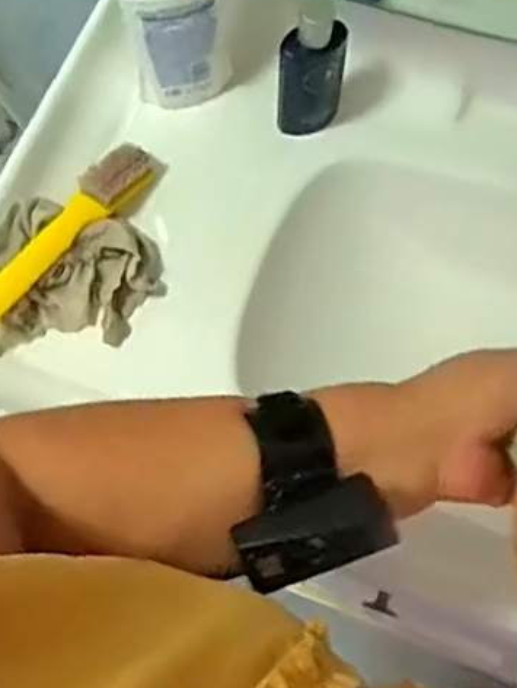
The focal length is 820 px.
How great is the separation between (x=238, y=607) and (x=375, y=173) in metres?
0.554

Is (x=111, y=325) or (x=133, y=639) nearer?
(x=133, y=639)

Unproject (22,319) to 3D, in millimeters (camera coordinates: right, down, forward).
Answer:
(-197, -21, 680)

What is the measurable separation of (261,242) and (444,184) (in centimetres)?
19.6

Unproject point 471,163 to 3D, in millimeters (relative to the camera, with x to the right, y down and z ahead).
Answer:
(200, -171, 780)

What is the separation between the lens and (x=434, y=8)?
809 millimetres

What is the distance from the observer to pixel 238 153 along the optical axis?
2.505 feet

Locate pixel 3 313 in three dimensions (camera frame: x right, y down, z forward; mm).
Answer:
(-206, -25, 656)

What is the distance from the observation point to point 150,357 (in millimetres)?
689

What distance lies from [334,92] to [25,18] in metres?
0.426

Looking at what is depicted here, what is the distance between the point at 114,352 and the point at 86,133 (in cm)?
21.2

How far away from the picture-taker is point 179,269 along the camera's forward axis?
71.7 cm

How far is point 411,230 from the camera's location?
800 millimetres

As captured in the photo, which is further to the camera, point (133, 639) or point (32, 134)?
point (32, 134)

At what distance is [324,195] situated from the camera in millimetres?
772

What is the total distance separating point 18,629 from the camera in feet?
0.723

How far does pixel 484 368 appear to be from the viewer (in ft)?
1.435

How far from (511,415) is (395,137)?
42.6 cm

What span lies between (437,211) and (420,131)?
0.254 feet

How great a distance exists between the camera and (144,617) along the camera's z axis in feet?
0.876
